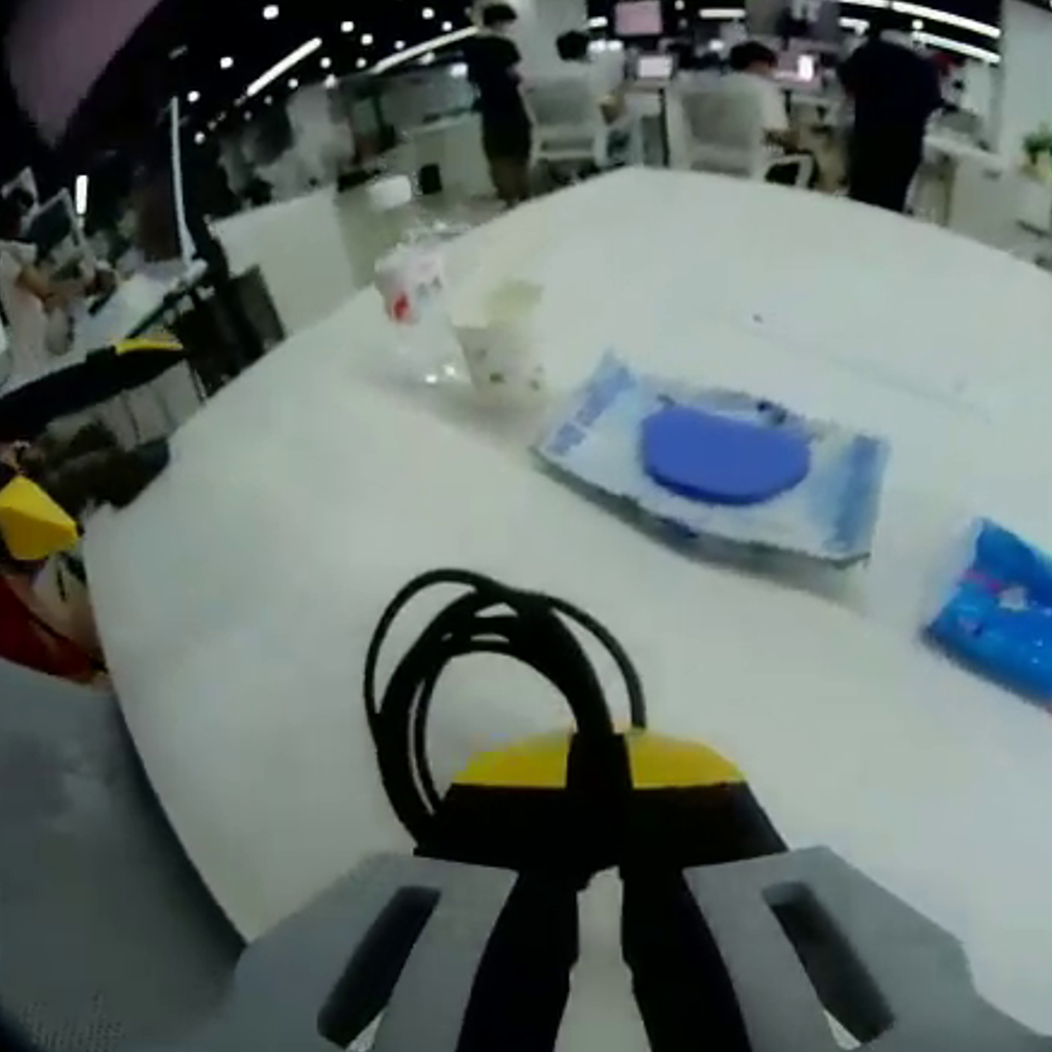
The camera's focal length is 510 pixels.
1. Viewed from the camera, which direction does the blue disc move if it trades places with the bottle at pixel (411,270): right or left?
left
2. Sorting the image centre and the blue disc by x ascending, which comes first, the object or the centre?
the centre
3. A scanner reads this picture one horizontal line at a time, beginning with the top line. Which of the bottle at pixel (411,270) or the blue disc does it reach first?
the bottle
